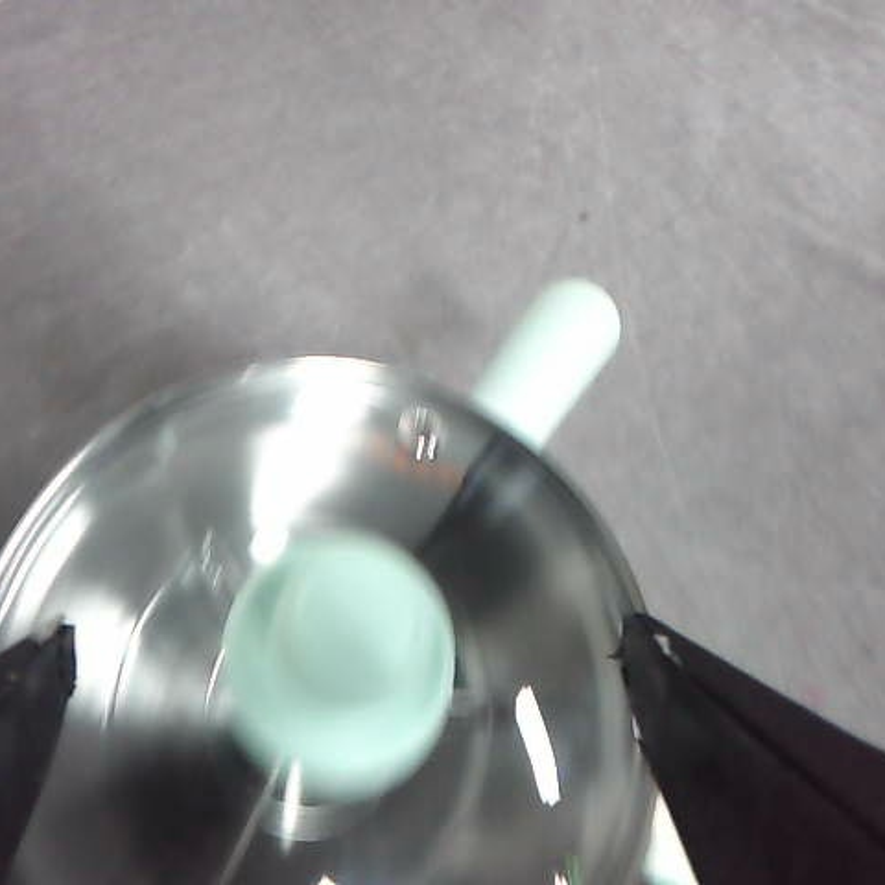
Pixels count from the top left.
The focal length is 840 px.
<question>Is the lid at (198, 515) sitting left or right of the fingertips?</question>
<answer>left</answer>
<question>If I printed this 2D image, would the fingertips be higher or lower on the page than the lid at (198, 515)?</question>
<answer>lower</answer>
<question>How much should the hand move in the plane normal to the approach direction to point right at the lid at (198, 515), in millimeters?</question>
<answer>left 42 mm, down 26 mm</answer>
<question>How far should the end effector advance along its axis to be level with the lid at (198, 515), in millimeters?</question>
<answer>99 mm</answer>
